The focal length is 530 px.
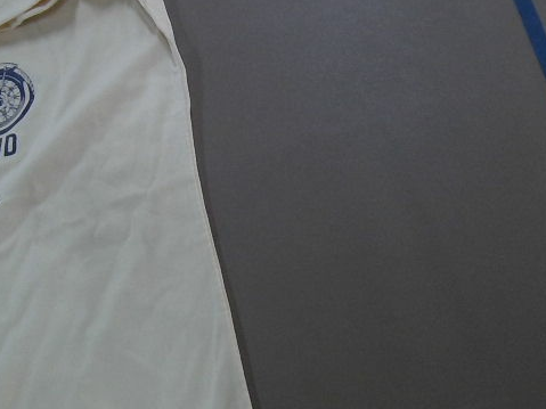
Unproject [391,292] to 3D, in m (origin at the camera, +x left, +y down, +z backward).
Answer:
(-0.062, 0.046, -0.281)

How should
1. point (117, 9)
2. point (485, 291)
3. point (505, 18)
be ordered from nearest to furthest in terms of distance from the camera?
point (485, 291), point (505, 18), point (117, 9)

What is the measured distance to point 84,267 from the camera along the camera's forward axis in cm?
30.1

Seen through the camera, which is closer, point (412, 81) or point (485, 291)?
point (485, 291)

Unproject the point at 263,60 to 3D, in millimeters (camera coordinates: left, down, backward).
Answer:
(6, -90, -332)

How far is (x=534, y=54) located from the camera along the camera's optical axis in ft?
1.022

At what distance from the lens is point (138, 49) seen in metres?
0.346

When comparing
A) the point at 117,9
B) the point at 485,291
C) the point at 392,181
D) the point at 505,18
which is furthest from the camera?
the point at 117,9

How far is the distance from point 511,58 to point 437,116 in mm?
56

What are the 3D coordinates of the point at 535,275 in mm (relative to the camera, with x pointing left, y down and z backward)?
(-134, 36, -275)

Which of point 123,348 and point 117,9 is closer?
point 123,348

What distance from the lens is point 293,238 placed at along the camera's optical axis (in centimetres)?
29.6

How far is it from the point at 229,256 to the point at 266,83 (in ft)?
0.363

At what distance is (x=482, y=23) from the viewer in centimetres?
32.1

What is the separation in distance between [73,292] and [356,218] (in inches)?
6.54

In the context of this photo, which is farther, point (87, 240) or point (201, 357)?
point (87, 240)

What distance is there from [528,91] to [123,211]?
243mm

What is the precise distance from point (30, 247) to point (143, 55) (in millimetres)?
142

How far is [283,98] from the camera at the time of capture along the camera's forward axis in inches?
12.70

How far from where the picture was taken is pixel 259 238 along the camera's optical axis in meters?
0.298

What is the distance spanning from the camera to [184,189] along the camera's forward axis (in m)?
0.311

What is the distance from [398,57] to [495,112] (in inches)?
2.53

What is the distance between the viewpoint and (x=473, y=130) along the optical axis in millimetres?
302
